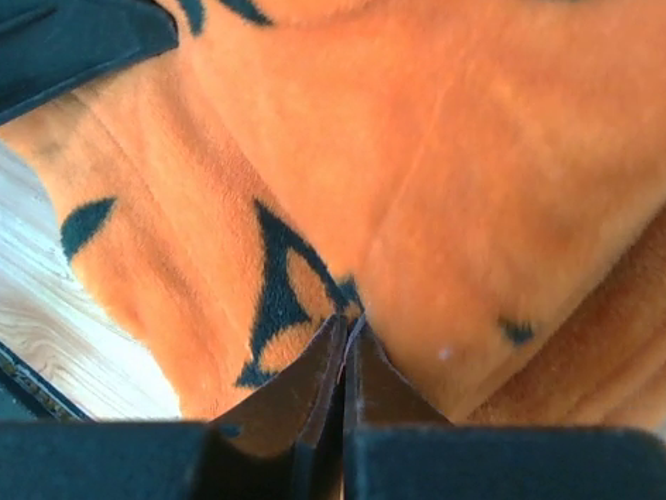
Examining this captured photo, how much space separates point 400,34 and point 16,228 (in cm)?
29.8

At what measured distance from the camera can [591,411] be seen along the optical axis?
0.383 ft

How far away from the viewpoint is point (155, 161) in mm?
182

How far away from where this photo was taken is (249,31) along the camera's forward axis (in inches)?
5.86

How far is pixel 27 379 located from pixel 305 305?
11.45 inches

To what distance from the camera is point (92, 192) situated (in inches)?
7.71

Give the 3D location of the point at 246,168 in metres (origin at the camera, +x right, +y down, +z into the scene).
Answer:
(-0.025, -0.024, 0.165)

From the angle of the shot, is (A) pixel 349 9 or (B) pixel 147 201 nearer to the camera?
(A) pixel 349 9

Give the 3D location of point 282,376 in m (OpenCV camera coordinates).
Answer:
(-0.009, 0.023, 0.101)

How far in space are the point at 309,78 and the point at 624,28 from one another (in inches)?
2.86

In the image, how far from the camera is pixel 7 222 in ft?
1.128

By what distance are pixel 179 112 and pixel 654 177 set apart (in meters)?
0.138

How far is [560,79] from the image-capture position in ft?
0.344

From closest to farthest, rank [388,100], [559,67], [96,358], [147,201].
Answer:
1. [559,67]
2. [388,100]
3. [147,201]
4. [96,358]

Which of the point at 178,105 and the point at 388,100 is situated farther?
the point at 178,105

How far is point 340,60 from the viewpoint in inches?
5.26

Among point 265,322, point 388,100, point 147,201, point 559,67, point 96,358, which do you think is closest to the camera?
point 559,67

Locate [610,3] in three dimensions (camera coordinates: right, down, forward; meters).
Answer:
(0.052, -0.046, 0.099)

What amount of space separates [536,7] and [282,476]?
10.1 cm

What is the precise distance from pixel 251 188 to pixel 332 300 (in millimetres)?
42

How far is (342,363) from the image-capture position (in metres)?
0.110

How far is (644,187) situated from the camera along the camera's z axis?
0.099 m
